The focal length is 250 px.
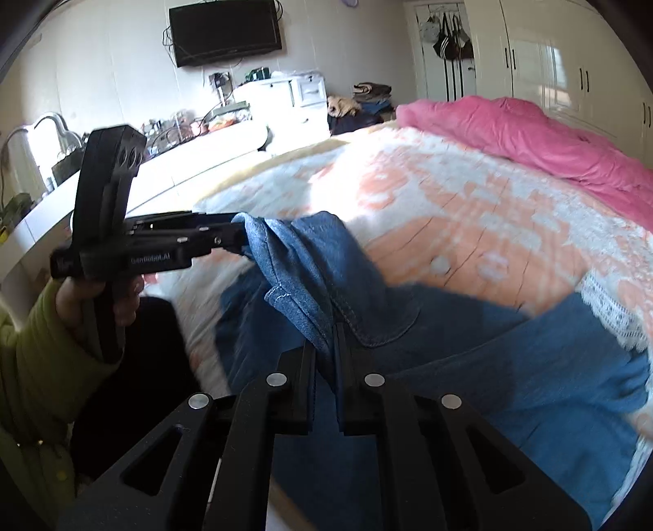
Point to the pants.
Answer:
[469,367]

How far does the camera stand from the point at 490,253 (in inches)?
10.39

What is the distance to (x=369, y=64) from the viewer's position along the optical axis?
193.5 centimetres

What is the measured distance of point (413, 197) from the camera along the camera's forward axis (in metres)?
0.387

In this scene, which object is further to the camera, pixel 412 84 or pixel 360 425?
pixel 412 84

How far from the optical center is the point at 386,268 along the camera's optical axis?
270 mm

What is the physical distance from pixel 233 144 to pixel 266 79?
1.584ft

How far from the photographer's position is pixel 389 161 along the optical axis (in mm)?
544

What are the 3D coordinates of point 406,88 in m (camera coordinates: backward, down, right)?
(-2.485, -2.311, 1.054)

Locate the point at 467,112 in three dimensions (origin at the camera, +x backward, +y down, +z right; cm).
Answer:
(-58.1, -49.3, 45.3)

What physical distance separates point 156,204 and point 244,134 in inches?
24.15

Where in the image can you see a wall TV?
(224, 29)

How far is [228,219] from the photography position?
0.707 feet

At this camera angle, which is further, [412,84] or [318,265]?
[412,84]

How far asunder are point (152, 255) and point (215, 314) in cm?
14.5

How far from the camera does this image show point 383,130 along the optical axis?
70.9cm

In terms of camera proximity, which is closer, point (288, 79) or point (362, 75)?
point (288, 79)

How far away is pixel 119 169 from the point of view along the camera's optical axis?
0.397 ft

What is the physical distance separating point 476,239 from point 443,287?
0.359 ft
